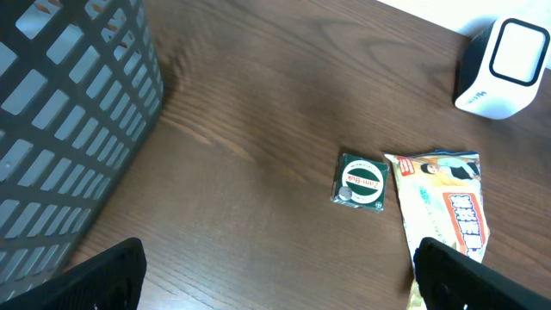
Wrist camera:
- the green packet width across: 65 mm
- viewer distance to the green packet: 359 mm
